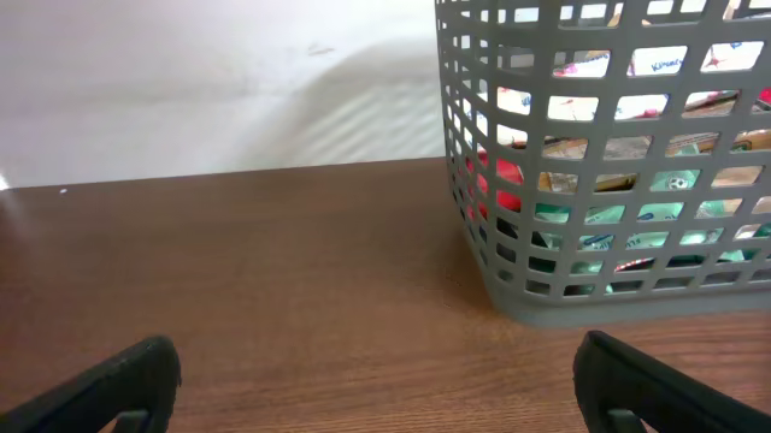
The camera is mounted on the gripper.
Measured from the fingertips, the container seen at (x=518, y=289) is 224 mm away.
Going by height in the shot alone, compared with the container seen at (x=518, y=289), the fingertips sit lower.
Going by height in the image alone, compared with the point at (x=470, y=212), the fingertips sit lower.
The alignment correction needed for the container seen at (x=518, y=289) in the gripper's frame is 99 mm to the right and 107 mm down.
